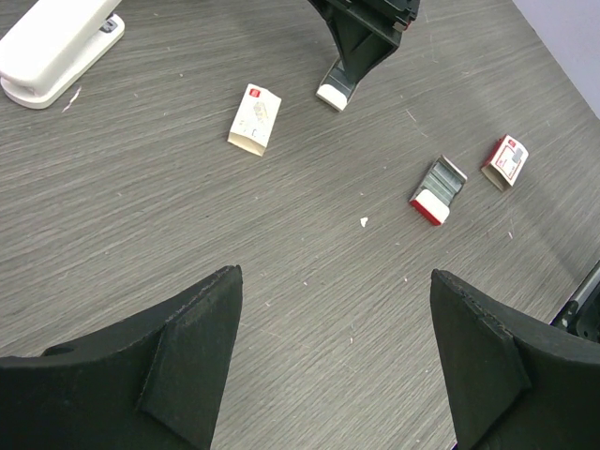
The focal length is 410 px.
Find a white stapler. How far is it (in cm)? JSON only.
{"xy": [65, 33], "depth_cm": 26.1}
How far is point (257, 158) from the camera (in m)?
0.337
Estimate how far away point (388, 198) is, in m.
0.385
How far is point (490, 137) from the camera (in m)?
0.494
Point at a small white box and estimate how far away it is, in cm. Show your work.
Pixel: (255, 117)
Endpoints: (236, 113), (272, 126)
Size in the image = √((272 - 236)² + (126 - 113)²) = 38 px
Physical size ≈ 3.0 cm
Distance = focal length × physical size / size in the image = 410 × 3.0 / 38 = 32.4 cm
